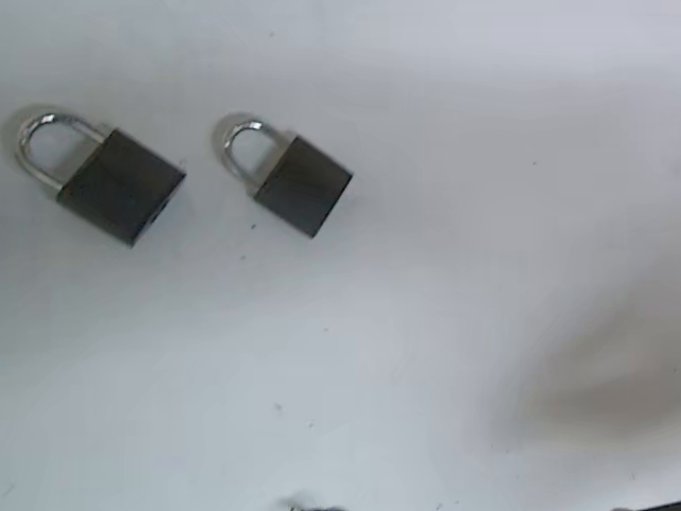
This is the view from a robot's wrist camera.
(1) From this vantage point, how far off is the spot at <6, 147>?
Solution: 30.8 cm
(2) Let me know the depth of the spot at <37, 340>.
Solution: 29.5 cm
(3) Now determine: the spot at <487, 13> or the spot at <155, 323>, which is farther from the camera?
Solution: the spot at <487, 13>
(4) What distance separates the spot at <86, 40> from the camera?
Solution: 32.5 cm
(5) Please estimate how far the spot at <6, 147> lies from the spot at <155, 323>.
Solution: 7.6 cm
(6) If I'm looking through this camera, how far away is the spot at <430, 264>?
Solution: 34.2 cm
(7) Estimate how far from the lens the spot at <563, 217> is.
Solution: 37.0 cm
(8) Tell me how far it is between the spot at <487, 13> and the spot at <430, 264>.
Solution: 14.2 cm
